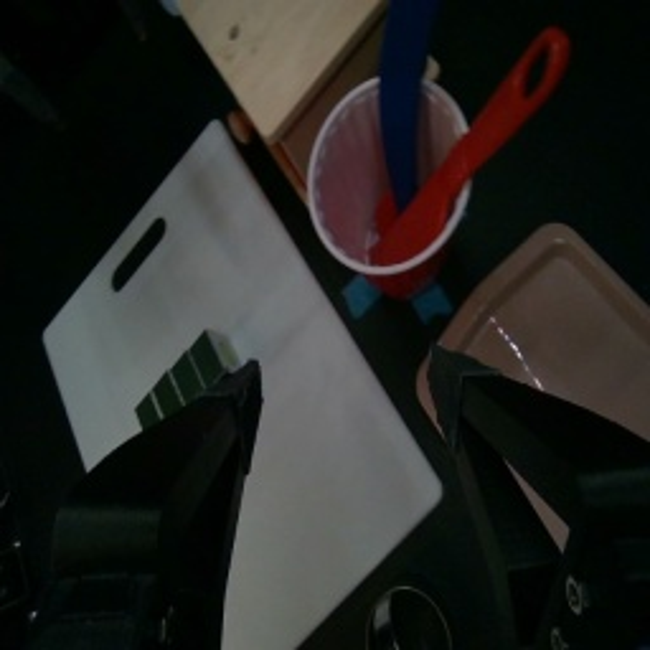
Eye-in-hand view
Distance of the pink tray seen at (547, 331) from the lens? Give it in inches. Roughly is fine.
That's 12 inches.
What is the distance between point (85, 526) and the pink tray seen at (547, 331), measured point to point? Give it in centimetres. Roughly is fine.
Somewhere around 31 centimetres.
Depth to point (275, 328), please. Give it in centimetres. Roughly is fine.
About 36 centimetres from the camera.
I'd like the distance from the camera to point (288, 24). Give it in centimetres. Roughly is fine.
I'd estimate 28 centimetres.
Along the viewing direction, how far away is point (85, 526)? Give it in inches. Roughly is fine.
Somewhere near 3 inches.
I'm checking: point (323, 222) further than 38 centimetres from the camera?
No.
